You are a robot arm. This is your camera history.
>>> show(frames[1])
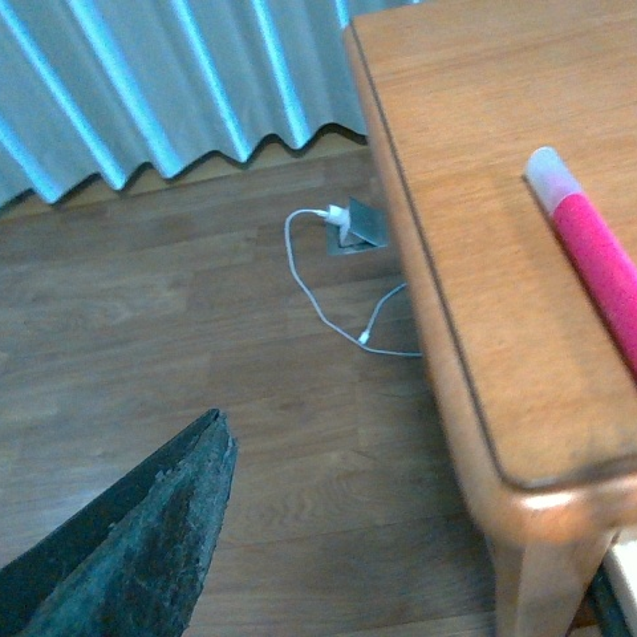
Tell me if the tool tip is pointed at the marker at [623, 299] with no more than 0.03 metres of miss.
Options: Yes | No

No

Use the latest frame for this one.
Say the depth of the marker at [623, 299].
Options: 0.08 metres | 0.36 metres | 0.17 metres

0.17 metres

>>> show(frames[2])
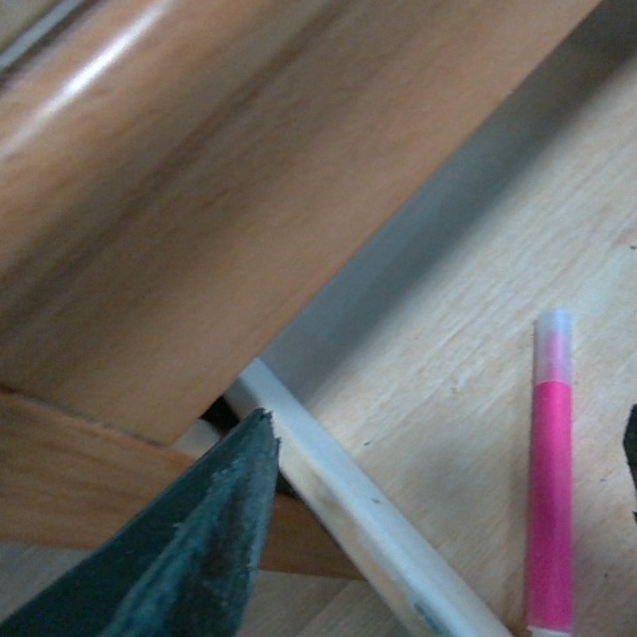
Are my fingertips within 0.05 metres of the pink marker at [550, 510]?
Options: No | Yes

No

